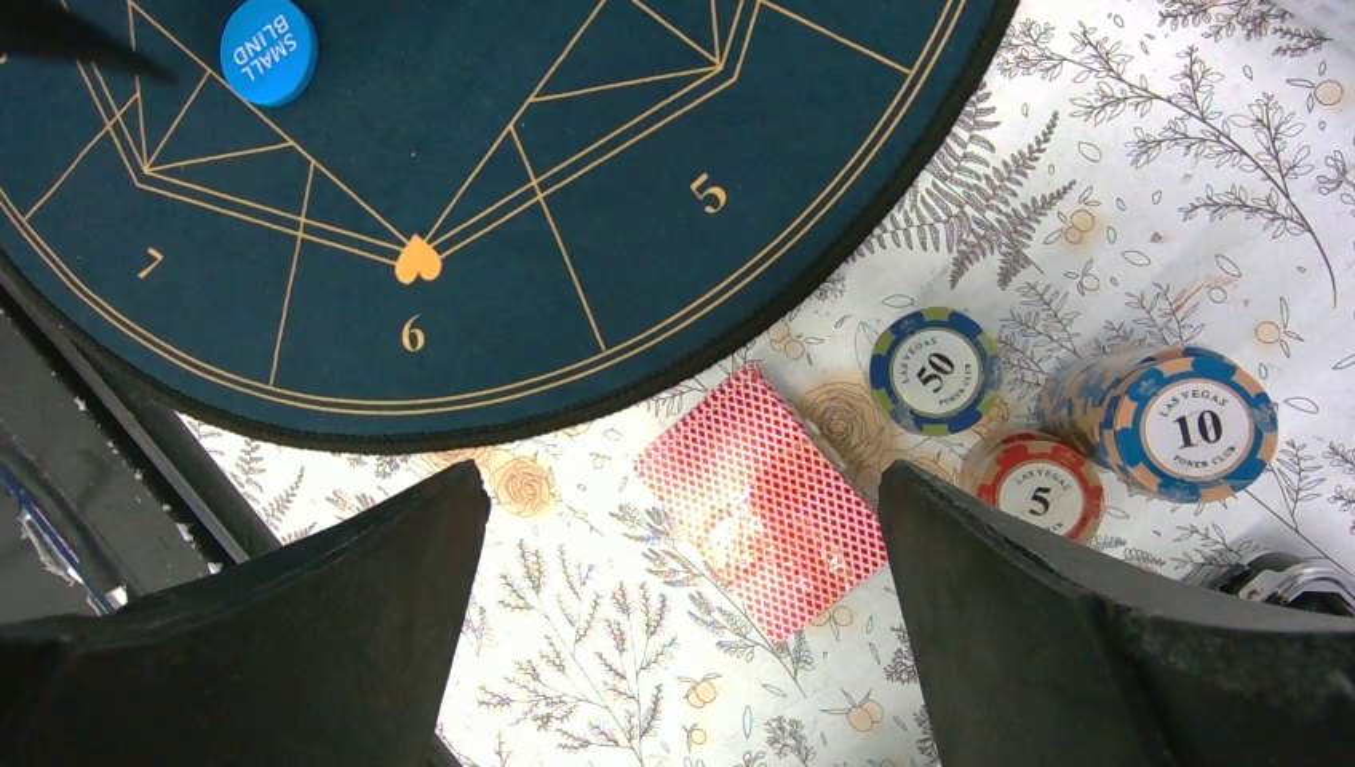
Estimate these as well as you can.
Prompt: From the camera's view, would pushing the red-backed card deck on its right side make it slide toward the blue disc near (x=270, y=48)?
Response: yes

Prompt: Sweeping your eyes across from the right edge, would the blue disc be seen after or before the midpoint?
Response: after

Prompt: A graduated filter darkens the photo progressively toward its bottom edge. Which of the red-backed card deck or the blue disc gets darkened more?
Response: the red-backed card deck

